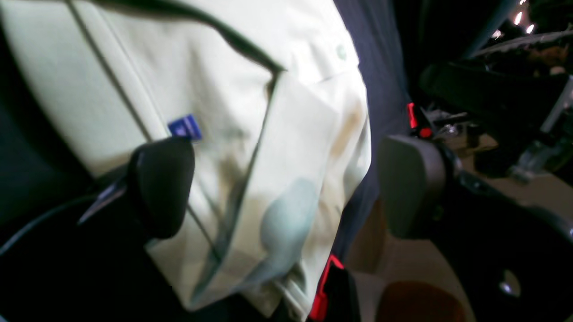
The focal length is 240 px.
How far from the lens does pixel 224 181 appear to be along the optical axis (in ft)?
0.413

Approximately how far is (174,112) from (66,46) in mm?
41

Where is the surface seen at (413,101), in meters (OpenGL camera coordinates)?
(0.286, 0.146, -0.570)

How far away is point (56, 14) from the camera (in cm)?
8.1

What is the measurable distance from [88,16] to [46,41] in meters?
0.016

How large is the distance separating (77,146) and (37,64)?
0.094 feet

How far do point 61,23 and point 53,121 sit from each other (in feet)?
0.112

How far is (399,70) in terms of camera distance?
1.630 ft

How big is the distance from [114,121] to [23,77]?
28 millimetres

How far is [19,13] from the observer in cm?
7.5

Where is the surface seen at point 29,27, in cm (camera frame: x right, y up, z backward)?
(-8.5, 4.4, -7.7)

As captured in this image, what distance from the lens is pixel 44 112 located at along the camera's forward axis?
0.082 m

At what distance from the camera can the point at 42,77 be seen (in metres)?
0.079

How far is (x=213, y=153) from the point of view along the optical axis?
123 mm

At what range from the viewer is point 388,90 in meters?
0.439

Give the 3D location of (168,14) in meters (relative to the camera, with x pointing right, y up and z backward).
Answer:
(-0.055, 0.066, -0.107)

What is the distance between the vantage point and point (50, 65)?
0.080 m
